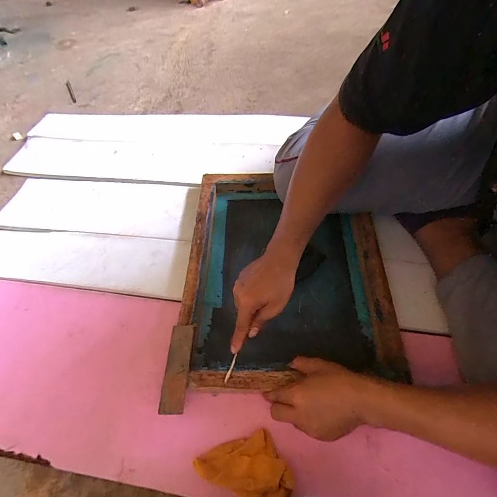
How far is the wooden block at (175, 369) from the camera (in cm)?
45.9
